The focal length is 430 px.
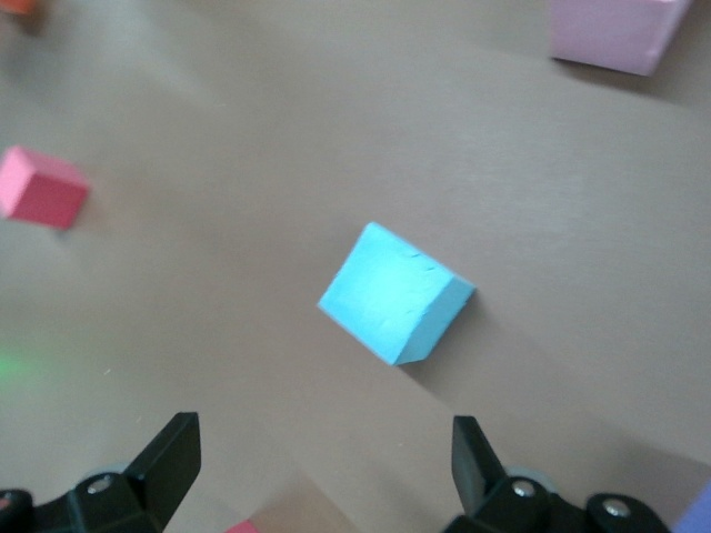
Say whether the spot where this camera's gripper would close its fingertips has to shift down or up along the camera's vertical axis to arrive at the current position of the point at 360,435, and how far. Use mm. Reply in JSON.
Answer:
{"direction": "down", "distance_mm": 58}

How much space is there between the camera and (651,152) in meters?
0.246

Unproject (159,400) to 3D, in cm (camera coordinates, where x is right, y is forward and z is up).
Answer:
(-18.5, 39.7, -12.3)

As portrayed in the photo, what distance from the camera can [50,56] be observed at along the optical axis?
588 mm

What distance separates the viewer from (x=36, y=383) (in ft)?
1.615

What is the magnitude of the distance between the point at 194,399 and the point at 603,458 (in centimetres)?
31.4

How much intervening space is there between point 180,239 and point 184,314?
75mm

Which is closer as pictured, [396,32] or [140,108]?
[396,32]

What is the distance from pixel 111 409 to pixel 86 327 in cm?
9.9

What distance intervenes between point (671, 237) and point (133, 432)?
458mm

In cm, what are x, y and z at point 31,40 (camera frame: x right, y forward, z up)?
(-47.3, 61.8, 33.0)

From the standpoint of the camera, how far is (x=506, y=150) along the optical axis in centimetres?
28.5

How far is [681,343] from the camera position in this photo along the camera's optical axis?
227 mm

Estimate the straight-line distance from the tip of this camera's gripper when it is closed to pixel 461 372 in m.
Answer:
0.137

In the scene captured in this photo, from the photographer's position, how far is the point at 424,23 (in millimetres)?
328

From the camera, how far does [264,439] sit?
1.107ft

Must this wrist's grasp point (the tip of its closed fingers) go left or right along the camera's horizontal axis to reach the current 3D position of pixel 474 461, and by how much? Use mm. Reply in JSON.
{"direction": "right", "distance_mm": 43}

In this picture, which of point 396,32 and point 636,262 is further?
point 396,32

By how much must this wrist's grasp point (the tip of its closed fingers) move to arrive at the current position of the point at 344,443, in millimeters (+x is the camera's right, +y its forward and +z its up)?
(1, 143, -66)

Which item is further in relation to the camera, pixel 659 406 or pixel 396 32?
pixel 396 32

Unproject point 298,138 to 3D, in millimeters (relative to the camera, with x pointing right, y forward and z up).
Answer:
(-51, 367, 111)

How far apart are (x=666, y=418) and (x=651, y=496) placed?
0.136ft

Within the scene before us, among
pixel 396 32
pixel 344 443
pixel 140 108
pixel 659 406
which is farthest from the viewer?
pixel 140 108

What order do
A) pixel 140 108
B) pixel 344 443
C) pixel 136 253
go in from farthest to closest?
1. pixel 140 108
2. pixel 136 253
3. pixel 344 443

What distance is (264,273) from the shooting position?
362mm

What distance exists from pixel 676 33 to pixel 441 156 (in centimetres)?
15.0

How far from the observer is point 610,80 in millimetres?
262
